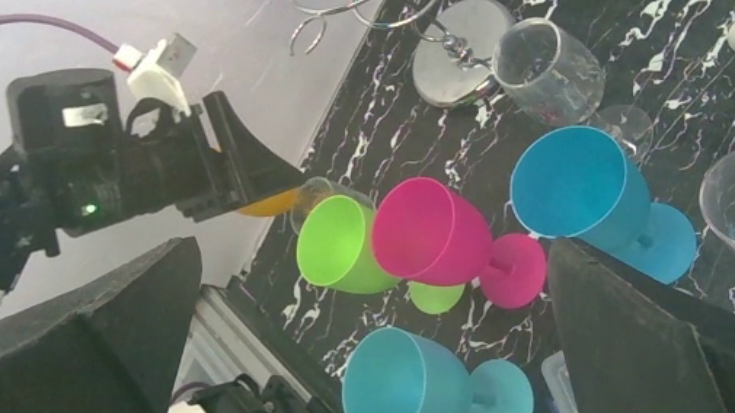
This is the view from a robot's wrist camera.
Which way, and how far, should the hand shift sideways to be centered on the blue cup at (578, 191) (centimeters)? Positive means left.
-15.9
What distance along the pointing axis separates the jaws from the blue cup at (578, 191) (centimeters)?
21.9
